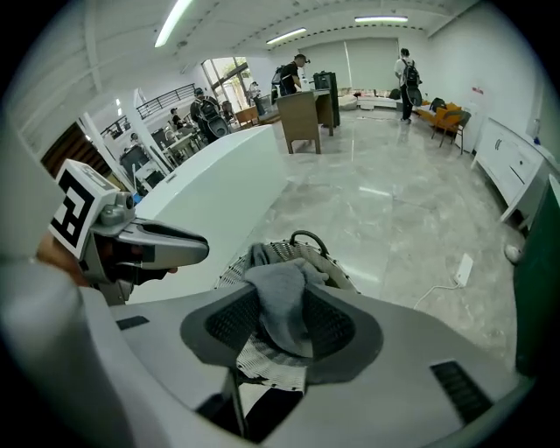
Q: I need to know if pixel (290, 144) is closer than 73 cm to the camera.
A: no
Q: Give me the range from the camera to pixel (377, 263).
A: 62 cm from the camera.
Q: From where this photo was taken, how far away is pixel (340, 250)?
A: It's roughly 73 cm from the lens.
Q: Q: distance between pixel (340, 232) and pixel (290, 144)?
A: That's roughly 139 cm.
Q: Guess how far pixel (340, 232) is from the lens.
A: Roughly 80 cm from the viewpoint.
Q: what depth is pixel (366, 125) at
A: It's 201 cm away.
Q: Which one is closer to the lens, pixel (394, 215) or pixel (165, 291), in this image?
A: It's pixel (165, 291).
